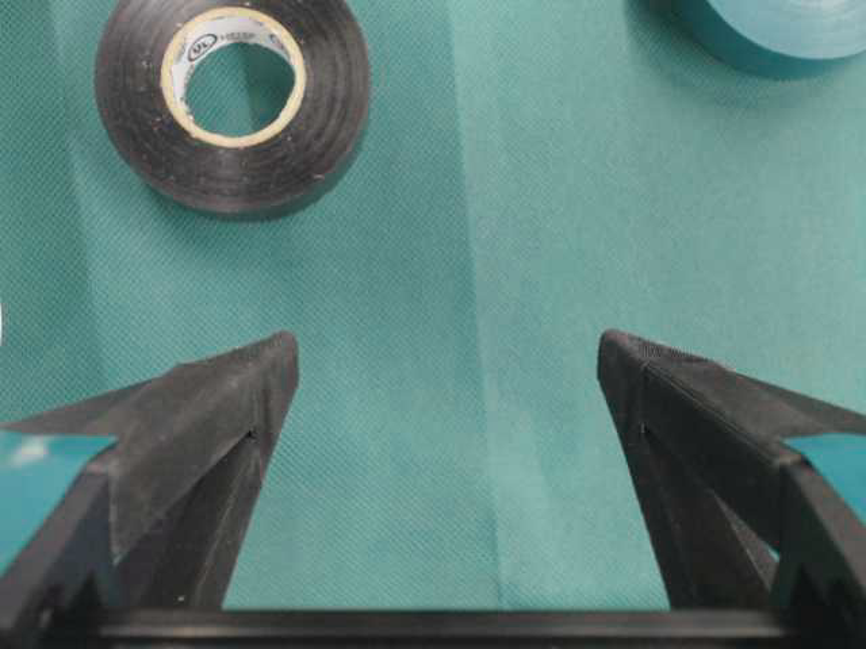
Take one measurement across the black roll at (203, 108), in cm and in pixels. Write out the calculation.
True size ~ 6.8 cm
Endpoints: (99, 108), (367, 108)
Size in pixels = 367 - 99 = 268 px
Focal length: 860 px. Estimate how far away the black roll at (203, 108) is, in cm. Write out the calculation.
Depth = focal length * true size / size in pixels = 860 * 6.8 / 268 = 21.8 cm
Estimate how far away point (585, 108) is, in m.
0.25
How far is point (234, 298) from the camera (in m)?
0.24
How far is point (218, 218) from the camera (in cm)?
22.9
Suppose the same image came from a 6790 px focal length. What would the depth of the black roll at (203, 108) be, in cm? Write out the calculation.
Depth = focal length * true size / size in pixels = 6790 * 6.8 / 268 = 172.3 cm
